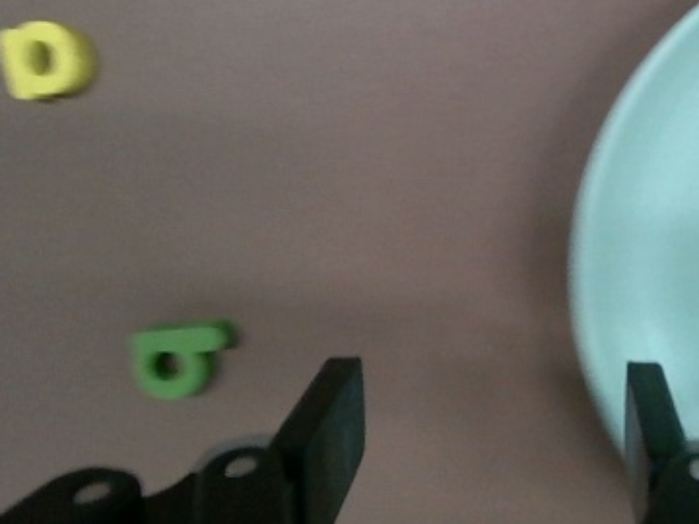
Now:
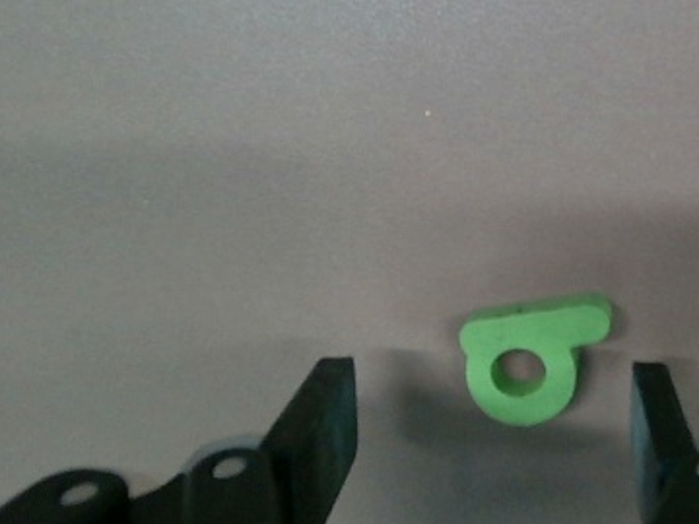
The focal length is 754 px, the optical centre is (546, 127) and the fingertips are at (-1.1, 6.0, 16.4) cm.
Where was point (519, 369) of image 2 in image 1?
[165, 365]
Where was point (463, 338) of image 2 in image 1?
[127, 344]
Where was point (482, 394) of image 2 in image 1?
[139, 379]
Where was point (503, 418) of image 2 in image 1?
[153, 394]
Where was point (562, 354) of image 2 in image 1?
[196, 356]
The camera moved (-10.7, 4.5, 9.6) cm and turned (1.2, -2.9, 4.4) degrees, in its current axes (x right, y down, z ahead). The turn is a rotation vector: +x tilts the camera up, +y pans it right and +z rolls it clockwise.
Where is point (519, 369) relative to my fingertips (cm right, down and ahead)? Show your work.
Match in image 1: (165, 365)
Lens distortion: small
With the camera's turn undone = (165, 365) rotated by (-1.2, 2.9, -4.4) degrees = (229, 403)
Disparity in x = 229 - 519 = -290 px
Pixels from centre = 229 - 546 = -317 px
Depth = (focal length * move right - pixels from centre * move ahead) / disparity = (754 * (-10.7) - (-317) * 9.6) / (-290) = (-8067.8 - (-3043.2)) / (-290) = -5024.6 / (-290) = 17.3 cm
Right of the camera = (x - centre x) * depth / focal length = (519 - 546) * 17.3 / 754 = -0.6 cm
Down from the camera = (y - centre y) * depth / focal length = (369 - 127) * 17.3 / 754 = 5.6 cm
From the fingertips = (right, down, depth) - fingertips = (-0.6, 5.6, 17.3) - (-1.1, 6.0, 16.4) = (0.5, -0.4, 0.9) cm
Between the fingers? maybe
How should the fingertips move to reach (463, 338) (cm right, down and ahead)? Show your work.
Match in image 1: (127, 344)
Lens distortion: small
With the camera's turn undone = (127, 344) rotated by (-1.2, 2.9, -4.4) degrees = (191, 385)
Disparity in x = 191 - 463 = -272 px
Pixels from centre = 191 - 546 = -355 px
Depth = (focal length * move right - pixels from centre * move ahead) / disparity = (754 * (-10.7) - (-355) * 9.6) / (-272) = (-8067.8 - (-3408)) / (-272) = -4659.8 / (-272) = 17.1 cm
Right of the camera = (x - centre x) * depth / focal length = (463 - 546) * 17.1 / 754 = -1.9 cm
Down from the camera = (y - centre y) * depth / focal length = (338 - 127) * 17.1 / 754 = 4.8 cm
From the fingertips = (right, down, depth) - fingertips = (-1.9, 4.8, 17.1) - (-1.1, 6.0, 16.4) = (-0.8, -1.2, 0.7) cm
Between the fingers? maybe
